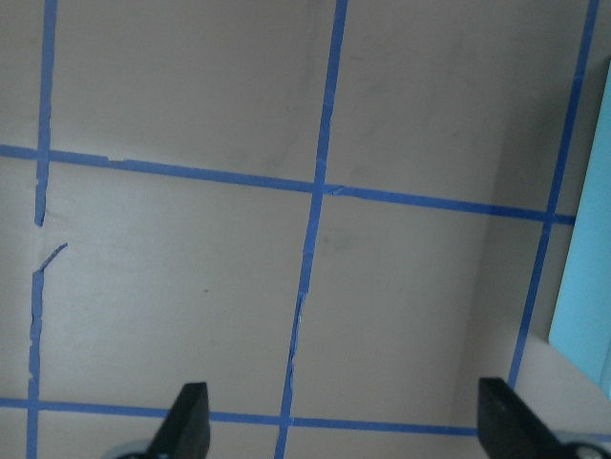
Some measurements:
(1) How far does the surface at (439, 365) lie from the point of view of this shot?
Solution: 46.5 cm
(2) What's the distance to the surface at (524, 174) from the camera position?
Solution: 43.8 cm
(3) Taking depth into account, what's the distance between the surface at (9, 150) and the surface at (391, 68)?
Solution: 35.0 cm
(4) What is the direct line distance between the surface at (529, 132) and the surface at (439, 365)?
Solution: 25.3 cm
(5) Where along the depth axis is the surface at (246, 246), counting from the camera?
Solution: 42.3 cm
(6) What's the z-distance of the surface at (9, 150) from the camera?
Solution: 38.6 cm
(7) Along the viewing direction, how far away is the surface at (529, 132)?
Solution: 43.1 cm
